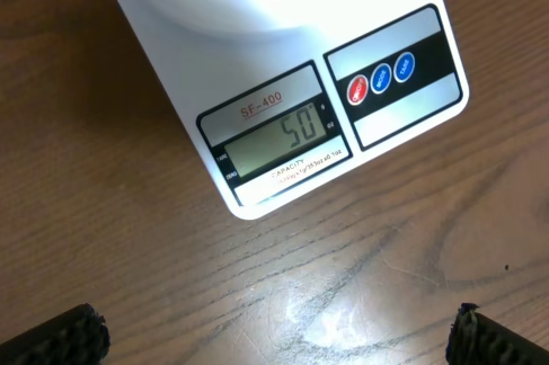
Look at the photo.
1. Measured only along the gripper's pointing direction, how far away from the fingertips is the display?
approximately 0.118 meters
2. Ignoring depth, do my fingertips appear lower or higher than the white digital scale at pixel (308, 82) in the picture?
lower
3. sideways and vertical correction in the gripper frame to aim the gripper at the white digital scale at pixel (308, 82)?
0.013 meters right and 0.045 meters up
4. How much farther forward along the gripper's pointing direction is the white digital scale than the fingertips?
approximately 0.125 meters
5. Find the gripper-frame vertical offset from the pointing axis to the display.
0.022 meters up
